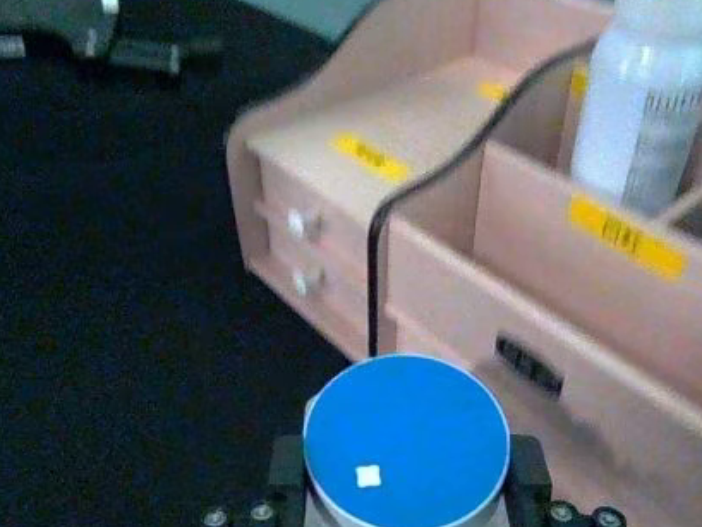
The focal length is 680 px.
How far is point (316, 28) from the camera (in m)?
0.71
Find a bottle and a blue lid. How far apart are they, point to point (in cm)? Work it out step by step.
Bottle: pixel (651, 64), depth: about 23.8 cm
Blue lid: pixel (411, 416), depth: about 15.2 cm
Difference across the image: about 13.7 cm
Depth difference = 23.8 - 15.2 = 8.6 cm
Total distance = sqrt(difference across the image^2 + depth difference^2) = sqrt(13.7^2 + 8.6^2) = 16.2 cm
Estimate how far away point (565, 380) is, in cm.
23.3
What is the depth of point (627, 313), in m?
0.27
